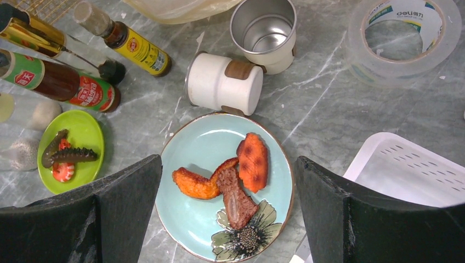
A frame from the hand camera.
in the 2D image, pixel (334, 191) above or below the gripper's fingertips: Below.
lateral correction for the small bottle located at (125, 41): Left.
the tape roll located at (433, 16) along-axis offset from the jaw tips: 0.188 meters.
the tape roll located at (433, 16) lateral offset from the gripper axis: Right 0.226 meters.
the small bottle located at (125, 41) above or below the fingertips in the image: Above.
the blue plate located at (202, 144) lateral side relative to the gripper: Left.
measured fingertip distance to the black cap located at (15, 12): 0.313 meters.
